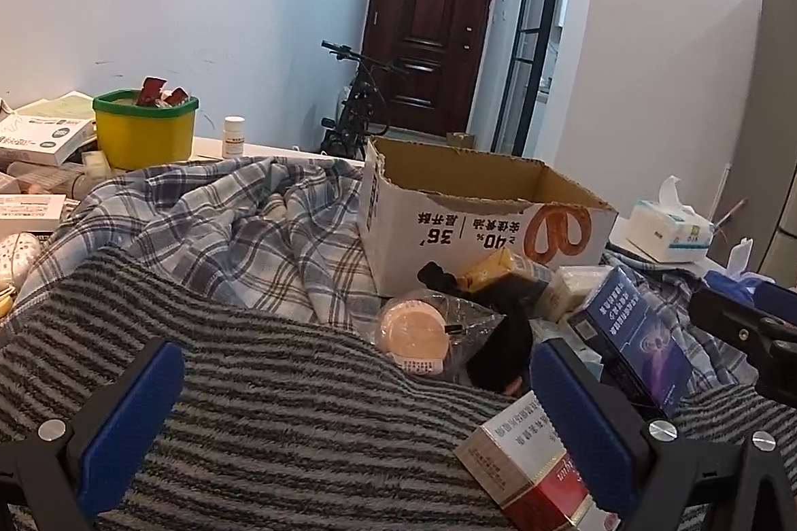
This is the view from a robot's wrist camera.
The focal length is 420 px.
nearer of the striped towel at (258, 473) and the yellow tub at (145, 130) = striped towel
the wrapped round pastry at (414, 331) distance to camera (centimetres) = 22.3
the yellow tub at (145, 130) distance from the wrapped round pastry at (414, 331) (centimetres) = 41.4
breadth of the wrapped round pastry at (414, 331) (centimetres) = 4.1
